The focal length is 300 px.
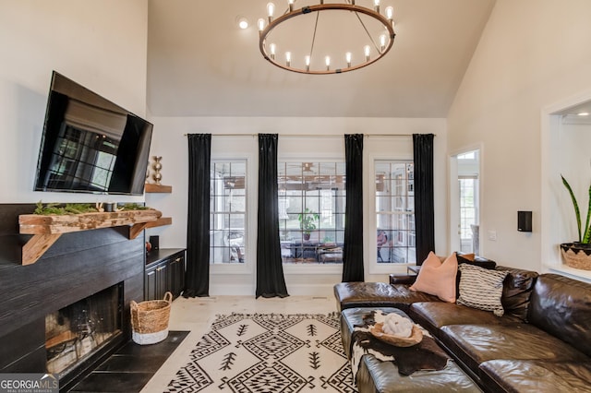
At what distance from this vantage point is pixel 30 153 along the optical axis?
6.62 feet

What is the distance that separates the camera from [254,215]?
15.8ft

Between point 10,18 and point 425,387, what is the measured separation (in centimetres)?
335

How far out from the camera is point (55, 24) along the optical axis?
2.21 metres

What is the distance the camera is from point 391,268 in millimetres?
4898

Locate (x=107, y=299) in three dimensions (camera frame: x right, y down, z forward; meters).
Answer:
(-1.85, 1.01, 2.96)

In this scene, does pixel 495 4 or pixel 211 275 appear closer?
pixel 495 4

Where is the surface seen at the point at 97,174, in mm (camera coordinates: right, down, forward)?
(-1612, -177, 2449)

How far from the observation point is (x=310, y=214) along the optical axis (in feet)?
16.5

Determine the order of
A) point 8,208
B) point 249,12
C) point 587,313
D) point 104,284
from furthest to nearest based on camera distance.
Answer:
point 249,12, point 104,284, point 587,313, point 8,208

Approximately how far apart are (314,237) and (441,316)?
2500 mm

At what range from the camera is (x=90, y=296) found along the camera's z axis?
275 cm

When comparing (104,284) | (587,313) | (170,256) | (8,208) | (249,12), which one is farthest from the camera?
(170,256)

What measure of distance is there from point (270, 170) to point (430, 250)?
111 inches

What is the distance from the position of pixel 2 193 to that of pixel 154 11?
2674 millimetres

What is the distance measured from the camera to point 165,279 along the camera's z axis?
4137 millimetres

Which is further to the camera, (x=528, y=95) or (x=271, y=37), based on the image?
(x=271, y=37)

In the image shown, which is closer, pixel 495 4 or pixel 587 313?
pixel 587 313

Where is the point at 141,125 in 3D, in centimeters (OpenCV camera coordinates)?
(-149, -68, 291)

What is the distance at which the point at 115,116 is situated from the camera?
2531 millimetres

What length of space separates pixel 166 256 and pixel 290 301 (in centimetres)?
191

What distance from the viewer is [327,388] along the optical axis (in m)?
2.40

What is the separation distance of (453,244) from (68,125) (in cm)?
501
